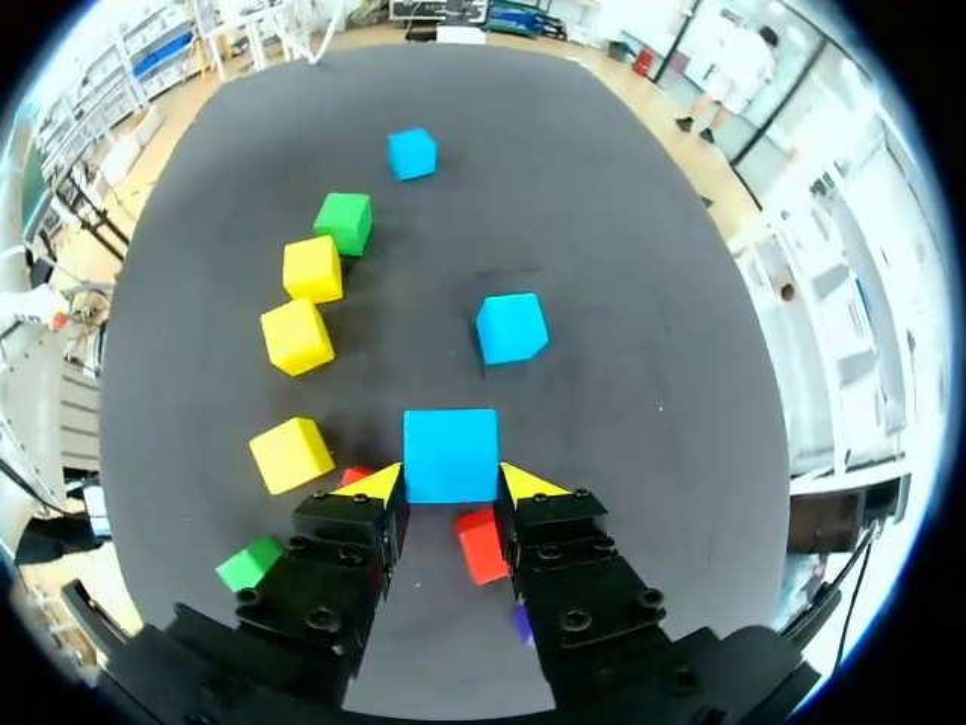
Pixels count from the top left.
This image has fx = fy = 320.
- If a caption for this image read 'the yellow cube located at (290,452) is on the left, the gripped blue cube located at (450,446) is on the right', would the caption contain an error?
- No
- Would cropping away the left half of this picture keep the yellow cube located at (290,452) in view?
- No
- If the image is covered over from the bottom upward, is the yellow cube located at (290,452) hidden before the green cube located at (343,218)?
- Yes
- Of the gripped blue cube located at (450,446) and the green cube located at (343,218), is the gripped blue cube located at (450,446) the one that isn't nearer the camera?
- No
